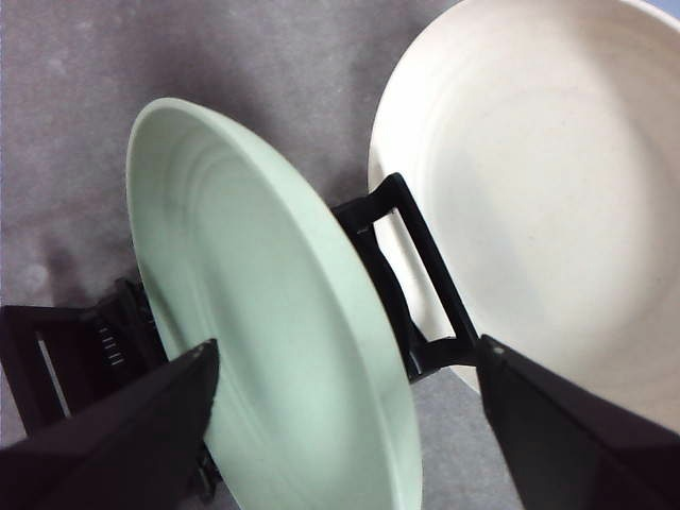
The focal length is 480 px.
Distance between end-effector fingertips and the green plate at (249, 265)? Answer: 7.9 cm
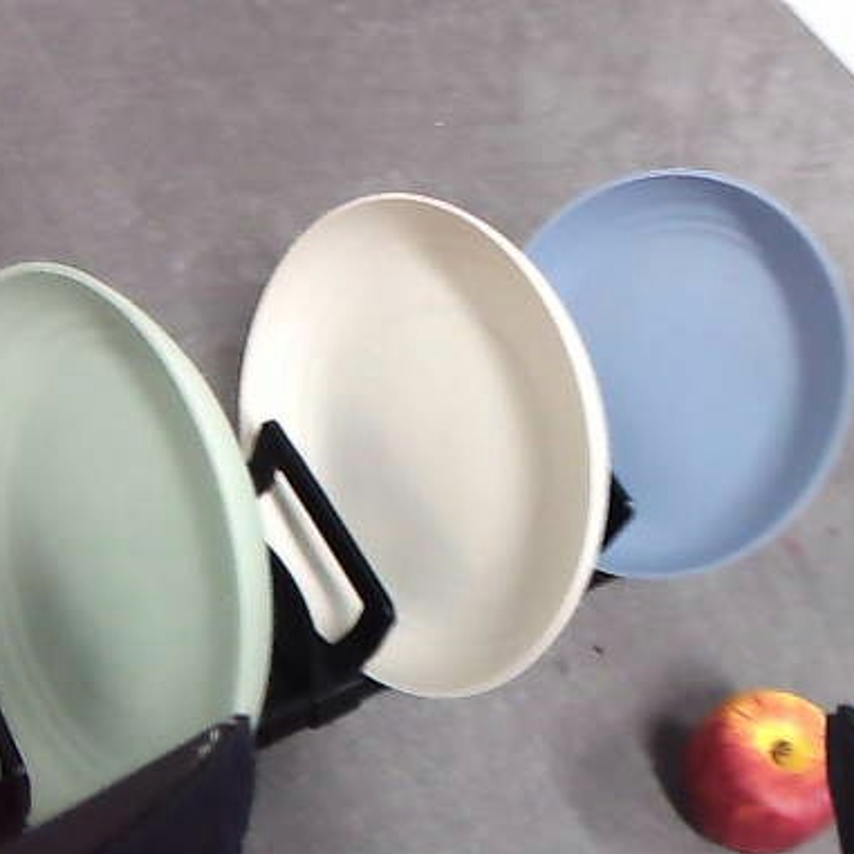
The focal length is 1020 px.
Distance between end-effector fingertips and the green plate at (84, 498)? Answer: 29.1 cm
